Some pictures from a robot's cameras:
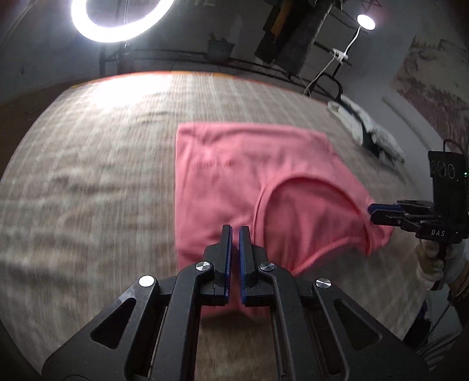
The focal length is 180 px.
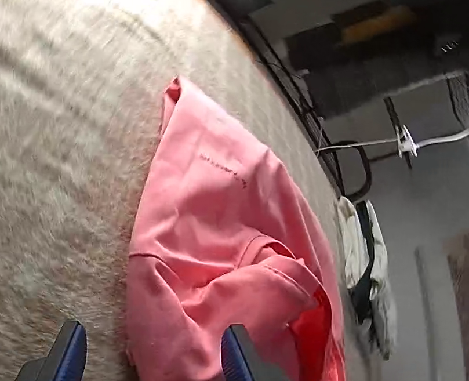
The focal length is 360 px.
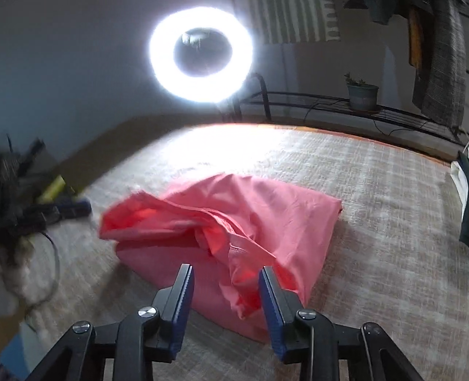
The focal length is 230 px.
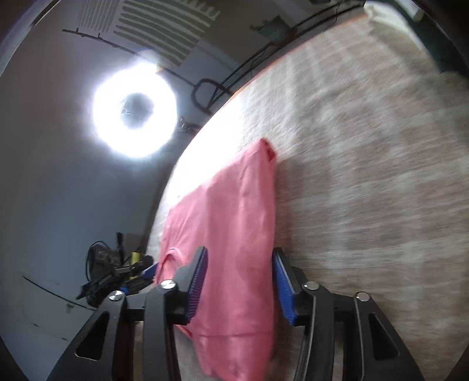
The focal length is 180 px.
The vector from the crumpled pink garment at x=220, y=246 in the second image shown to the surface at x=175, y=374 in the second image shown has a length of 8.4 cm.
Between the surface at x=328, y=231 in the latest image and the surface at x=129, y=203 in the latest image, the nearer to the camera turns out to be the surface at x=328, y=231 in the latest image.
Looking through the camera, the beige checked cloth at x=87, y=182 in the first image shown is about 14.4 cm away.
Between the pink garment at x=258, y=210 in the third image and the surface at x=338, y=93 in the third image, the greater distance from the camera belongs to the surface at x=338, y=93 in the third image.
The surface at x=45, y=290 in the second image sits 11.8 cm from the camera.
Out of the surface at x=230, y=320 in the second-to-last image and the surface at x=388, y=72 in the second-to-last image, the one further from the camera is the surface at x=388, y=72 in the second-to-last image.
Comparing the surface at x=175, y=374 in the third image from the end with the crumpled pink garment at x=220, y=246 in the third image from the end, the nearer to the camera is the surface at x=175, y=374 in the third image from the end.
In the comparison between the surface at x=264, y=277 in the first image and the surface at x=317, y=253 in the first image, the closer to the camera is the surface at x=264, y=277 in the first image.
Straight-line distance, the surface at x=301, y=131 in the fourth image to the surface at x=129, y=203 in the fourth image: 263.7 cm.
